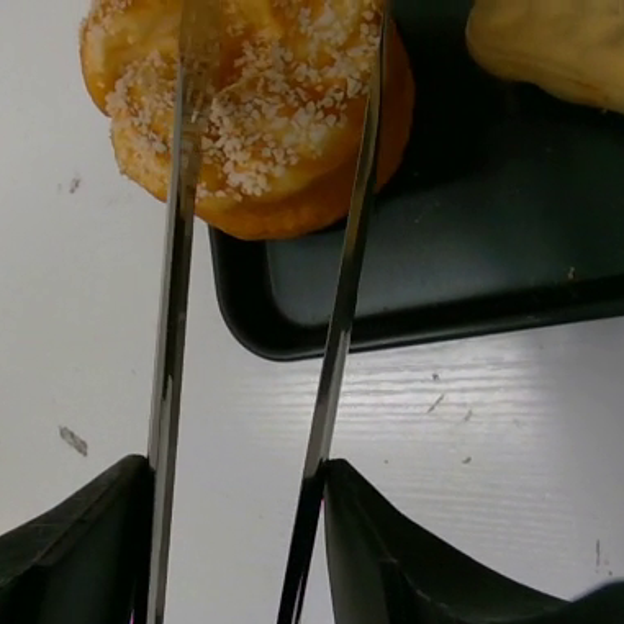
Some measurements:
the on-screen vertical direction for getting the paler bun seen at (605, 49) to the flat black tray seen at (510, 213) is down
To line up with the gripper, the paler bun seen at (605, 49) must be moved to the left in this image.
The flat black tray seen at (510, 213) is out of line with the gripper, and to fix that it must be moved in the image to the left.
